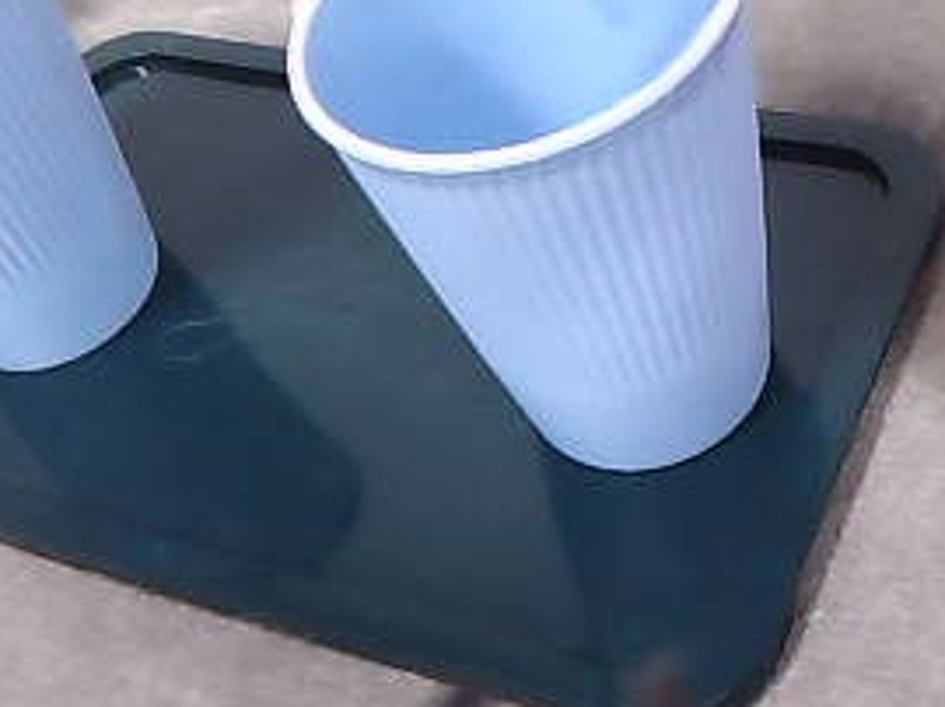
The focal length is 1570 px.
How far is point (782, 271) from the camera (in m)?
0.361
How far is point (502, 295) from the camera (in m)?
0.284
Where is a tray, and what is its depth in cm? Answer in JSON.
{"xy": [292, 456], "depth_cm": 36.3}
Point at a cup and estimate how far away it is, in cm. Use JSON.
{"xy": [516, 57], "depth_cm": 32.3}
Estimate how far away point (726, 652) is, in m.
0.305
